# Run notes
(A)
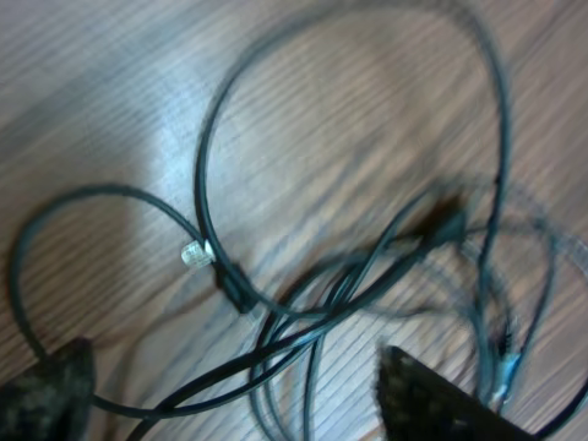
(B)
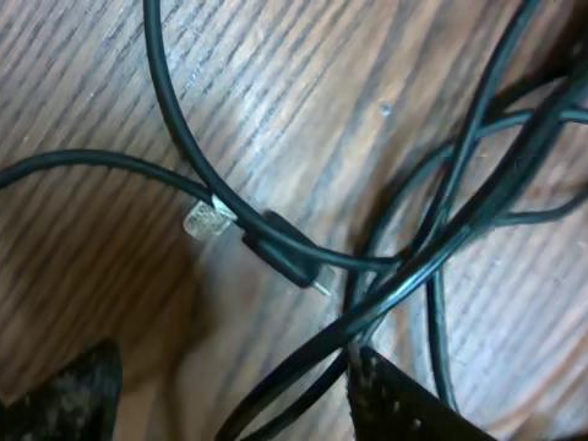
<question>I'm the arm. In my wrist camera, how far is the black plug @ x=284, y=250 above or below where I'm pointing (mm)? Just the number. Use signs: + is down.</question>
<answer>-15</answer>
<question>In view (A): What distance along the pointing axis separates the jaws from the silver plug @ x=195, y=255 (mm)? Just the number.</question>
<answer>81</answer>
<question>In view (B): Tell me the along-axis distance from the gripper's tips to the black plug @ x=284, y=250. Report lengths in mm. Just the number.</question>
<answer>27</answer>
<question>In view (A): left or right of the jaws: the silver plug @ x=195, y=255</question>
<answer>left</answer>
